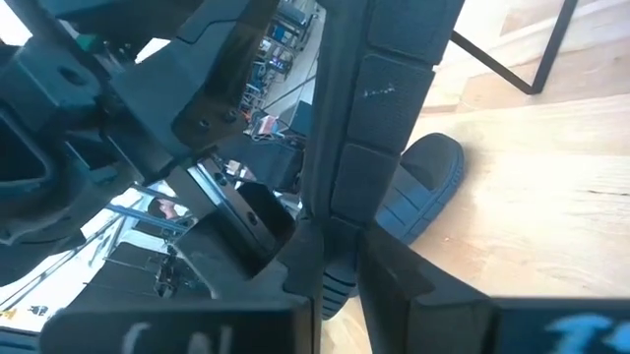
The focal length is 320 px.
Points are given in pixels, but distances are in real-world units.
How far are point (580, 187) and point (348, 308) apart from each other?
1.008 feet

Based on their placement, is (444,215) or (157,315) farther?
(444,215)

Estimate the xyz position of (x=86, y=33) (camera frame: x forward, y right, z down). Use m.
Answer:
(0.112, -0.080, -0.050)

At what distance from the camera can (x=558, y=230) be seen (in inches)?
9.22

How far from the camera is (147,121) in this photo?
10.9 cm

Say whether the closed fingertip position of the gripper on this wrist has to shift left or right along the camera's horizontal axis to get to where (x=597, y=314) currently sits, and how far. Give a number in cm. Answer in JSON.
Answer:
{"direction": "right", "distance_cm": 2.1}

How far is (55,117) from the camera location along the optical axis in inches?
4.32

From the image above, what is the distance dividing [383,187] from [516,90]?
299mm

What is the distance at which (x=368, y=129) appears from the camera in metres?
0.087

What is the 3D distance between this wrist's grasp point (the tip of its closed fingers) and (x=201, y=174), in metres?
0.063

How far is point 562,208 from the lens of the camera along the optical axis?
0.779 ft

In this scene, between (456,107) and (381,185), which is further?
(456,107)

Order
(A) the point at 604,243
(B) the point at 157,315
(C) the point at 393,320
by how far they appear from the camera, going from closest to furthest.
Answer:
(B) the point at 157,315
(C) the point at 393,320
(A) the point at 604,243

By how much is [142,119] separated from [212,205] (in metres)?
0.043

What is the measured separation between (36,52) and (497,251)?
1.045ft

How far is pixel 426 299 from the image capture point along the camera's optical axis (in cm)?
5.6

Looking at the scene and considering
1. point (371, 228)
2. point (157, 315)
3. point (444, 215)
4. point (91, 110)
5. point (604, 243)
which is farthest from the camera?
point (444, 215)

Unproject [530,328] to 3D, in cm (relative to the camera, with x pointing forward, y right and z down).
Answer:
(3.6, 2.4, 1.7)

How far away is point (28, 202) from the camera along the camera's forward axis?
0.130 meters

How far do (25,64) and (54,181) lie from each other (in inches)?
1.74

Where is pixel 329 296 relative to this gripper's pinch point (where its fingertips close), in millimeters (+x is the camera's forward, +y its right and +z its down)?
(1, -6, 23)

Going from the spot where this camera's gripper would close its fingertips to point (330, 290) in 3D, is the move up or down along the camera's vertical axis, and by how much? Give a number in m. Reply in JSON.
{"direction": "down", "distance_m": 0.021}

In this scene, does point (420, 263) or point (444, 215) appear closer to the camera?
point (420, 263)

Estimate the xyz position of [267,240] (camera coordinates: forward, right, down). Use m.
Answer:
(0.139, -0.021, 0.028)

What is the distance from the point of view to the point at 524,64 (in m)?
0.318

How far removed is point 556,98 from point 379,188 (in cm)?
27.0

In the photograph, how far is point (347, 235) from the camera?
3.95 inches
